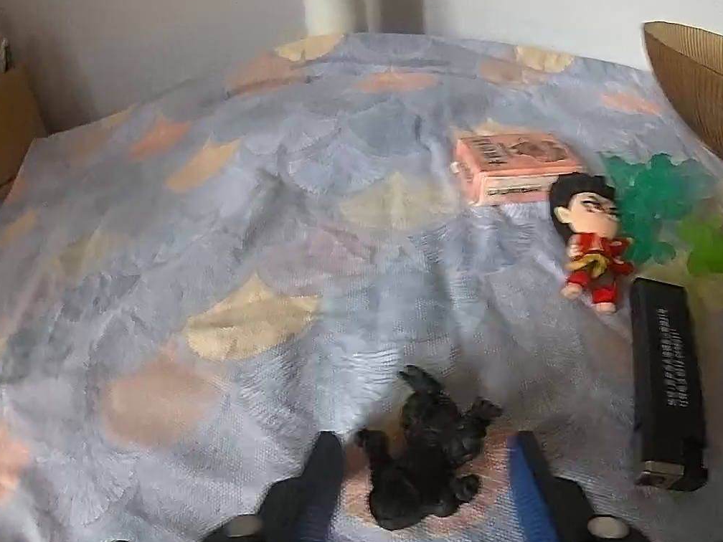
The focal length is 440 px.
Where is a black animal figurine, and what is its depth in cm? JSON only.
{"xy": [427, 461], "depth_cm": 11.5}
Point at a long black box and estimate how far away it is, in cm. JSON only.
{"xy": [668, 382], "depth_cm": 12.4}
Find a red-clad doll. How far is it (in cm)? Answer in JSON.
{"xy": [592, 239], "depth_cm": 15.8}
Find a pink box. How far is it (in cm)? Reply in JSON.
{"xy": [513, 167], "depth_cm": 18.8}
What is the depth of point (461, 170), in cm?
21.0
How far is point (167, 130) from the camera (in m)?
0.271
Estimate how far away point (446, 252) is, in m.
0.181
